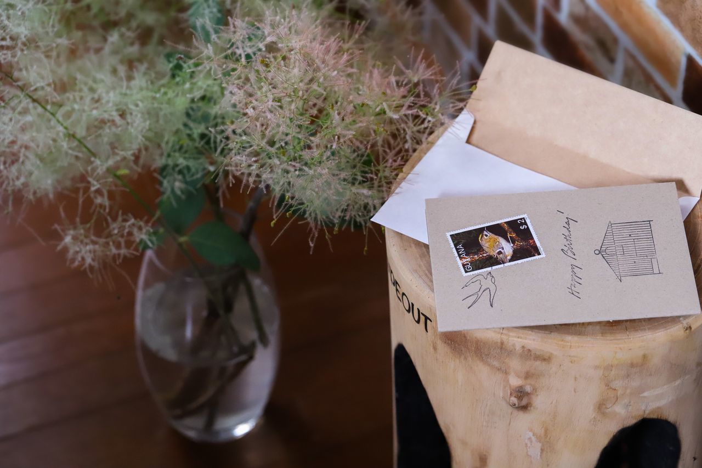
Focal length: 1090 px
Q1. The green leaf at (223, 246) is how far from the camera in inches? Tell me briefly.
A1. It's 36.8 in away.

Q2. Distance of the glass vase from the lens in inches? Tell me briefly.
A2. 41.4 in or so.

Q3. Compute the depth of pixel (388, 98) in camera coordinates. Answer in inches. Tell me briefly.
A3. Looks like 32.1 in.

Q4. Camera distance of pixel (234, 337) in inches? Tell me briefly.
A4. It's 41.2 in away.

